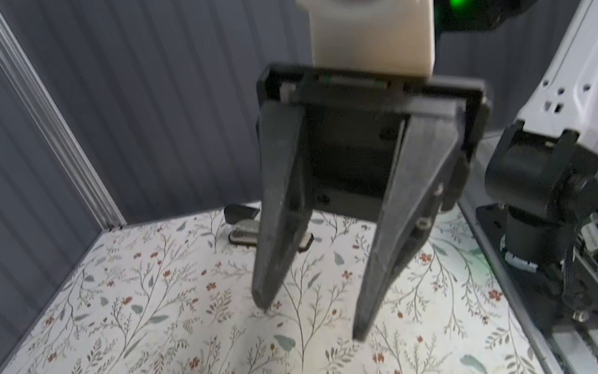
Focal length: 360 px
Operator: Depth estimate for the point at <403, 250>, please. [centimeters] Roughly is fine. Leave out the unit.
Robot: 15
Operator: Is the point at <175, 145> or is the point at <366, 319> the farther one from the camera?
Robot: point at <175, 145>
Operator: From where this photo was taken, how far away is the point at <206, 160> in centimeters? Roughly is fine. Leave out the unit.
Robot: 76
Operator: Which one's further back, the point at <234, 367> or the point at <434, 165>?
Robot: point at <234, 367>
